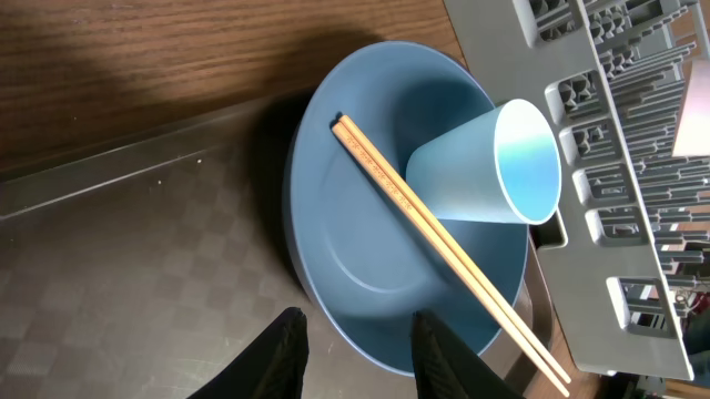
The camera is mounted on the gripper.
The spot at pixel (230, 165) is how far from the camera?
About 198 millimetres.
For this image, determine the depth of the spot at pixel (565, 163).
About 319 millimetres.
Quick one: depth of the spot at pixel (515, 85)?
About 319 millimetres.
Give me the depth of the spot at pixel (51, 231).
About 150 millimetres.
Camera-to-spot at pixel (590, 96) range?
About 291 millimetres.
distance camera the spot at pixel (225, 298)
About 188 millimetres.
